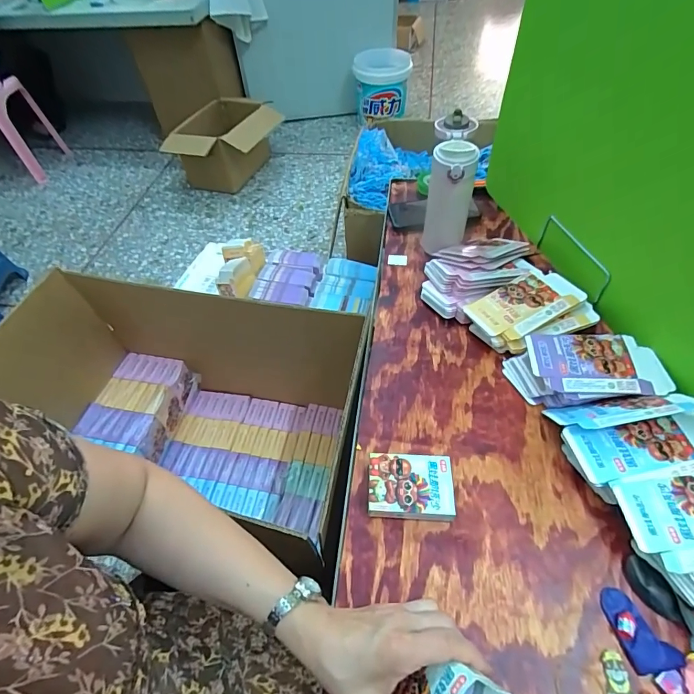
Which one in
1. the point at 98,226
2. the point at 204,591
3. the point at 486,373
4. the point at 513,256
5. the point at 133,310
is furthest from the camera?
the point at 98,226

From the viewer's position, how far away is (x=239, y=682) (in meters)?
0.391

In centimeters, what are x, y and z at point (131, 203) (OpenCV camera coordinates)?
(-107.6, -71.7, 205.3)

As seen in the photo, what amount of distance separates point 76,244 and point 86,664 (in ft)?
6.769

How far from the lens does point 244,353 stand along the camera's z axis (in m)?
0.819

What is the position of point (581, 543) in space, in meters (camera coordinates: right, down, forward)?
(0.244, 0.204, 0.441)

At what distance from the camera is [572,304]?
1.897 ft

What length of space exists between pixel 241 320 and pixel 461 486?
0.436 metres

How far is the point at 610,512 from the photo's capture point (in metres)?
0.457

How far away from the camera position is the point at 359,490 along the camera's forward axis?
487 mm

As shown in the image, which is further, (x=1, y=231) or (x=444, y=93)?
(x=444, y=93)

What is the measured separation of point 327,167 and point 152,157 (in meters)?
1.082

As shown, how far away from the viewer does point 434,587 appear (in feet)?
1.385

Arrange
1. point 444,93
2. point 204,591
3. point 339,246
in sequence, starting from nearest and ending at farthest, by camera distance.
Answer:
point 204,591 < point 339,246 < point 444,93

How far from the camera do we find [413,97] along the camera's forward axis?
2189 millimetres

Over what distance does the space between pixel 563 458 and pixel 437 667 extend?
280mm

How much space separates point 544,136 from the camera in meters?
0.796

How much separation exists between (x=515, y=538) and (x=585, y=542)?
7.0 centimetres

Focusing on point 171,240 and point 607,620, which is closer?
point 607,620

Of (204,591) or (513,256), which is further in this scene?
(513,256)

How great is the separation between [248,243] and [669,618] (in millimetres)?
969

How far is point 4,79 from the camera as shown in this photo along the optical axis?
6.236ft

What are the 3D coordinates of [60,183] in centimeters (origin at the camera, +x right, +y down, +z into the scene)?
(-152.0, -86.9, 217.1)
